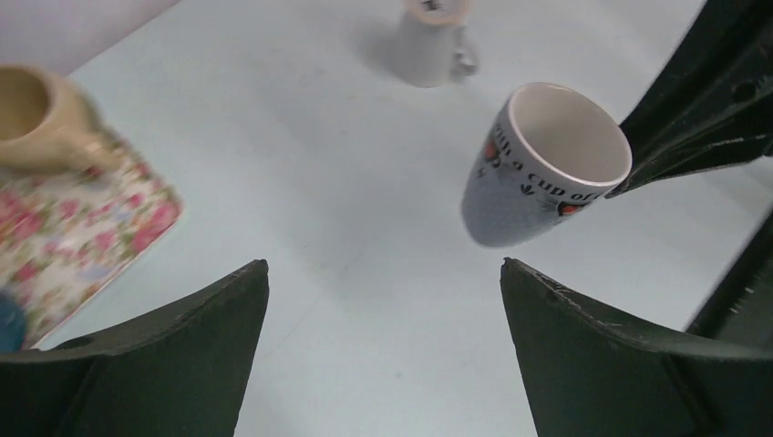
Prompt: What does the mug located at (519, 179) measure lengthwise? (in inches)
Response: Estimated 3.8 in.

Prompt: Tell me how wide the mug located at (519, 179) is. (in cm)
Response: Looks like 6.2 cm.

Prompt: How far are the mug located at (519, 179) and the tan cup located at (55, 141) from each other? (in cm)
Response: About 40.2 cm, straight-line.

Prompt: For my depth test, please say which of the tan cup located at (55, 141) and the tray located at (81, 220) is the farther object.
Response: That would be the tray.

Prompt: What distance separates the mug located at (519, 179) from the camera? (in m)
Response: Looks like 0.191 m.

